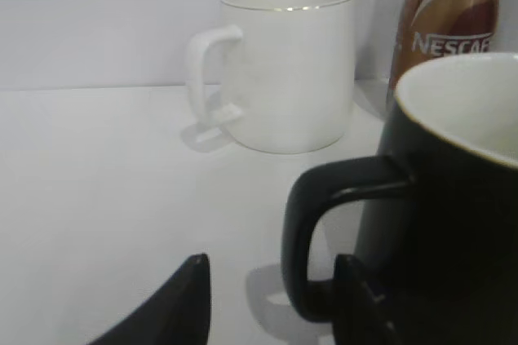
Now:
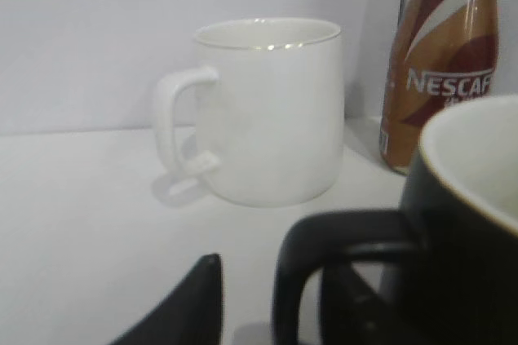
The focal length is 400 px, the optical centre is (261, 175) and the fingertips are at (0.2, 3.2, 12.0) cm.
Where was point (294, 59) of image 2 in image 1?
[310, 20]
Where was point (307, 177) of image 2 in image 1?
[319, 128]
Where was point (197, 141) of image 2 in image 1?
[222, 94]
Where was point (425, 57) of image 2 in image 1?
[429, 21]
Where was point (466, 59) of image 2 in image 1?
[466, 24]
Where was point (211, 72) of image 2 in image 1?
[236, 30]
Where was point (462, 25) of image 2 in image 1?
out of view
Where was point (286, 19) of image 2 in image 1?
out of view
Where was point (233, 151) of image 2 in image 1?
[254, 103]
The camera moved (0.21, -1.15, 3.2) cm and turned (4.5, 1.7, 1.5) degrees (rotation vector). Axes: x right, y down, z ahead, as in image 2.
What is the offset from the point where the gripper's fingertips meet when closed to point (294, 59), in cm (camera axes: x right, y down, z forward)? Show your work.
In image 1: (310, 20)
Lens distortion: small
Without the rotation = (310, 20) rotated by (-4.5, -1.7, -1.5) degrees = (293, 55)
Disparity in y = 55 - 59 = -4 px, too small to triangulate
Depth ≈ 19.2 cm
Right of the camera = (x - centre x) × depth / focal length = (294 - 261) × 19.2 / 400 = 1.6 cm
Down from the camera = (y - centre y) × depth / focal length = (59 - 175) × 19.2 / 400 = -5.6 cm
Offset = (right, down, depth) - fingertips = (1.6, -5.6, 19.2) - (0.2, 3.2, 12.0) = (1.4, -8.8, 7.2) cm
Would closing now pinch that exact spot? no
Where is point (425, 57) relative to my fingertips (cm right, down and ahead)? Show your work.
In image 1: (429, 21)
Lens distortion: small
Without the rotation = (429, 21) rotated by (-4.5, -1.7, -1.5) degrees = (407, 54)
Disparity in x = 407 - 425 = -18 px
Pixels from centre = 407 - 261 = 146 px
Depth = (focal length × move right - pixels from centre × move ahead) / disparity = (400 × 0.21 - 146 × 3.2) / (-18) = (84 - 467.2) / (-18) = -383.2 / (-18) = 21.3 cm
Right of the camera = (x - centre x) × depth / focal length = (425 - 261) × 21.3 / 400 = 8.7 cm
Down from the camera = (y - centre y) × depth / focal length = (57 - 175) × 21.3 / 400 = -6.3 cm
Offset = (right, down, depth) - fingertips = (8.7, -6.3, 21.3) - (0.2, 3.2, 12.0) = (8.5, -9.5, 9.3) cm
Would closing now pinch that exact spot? no
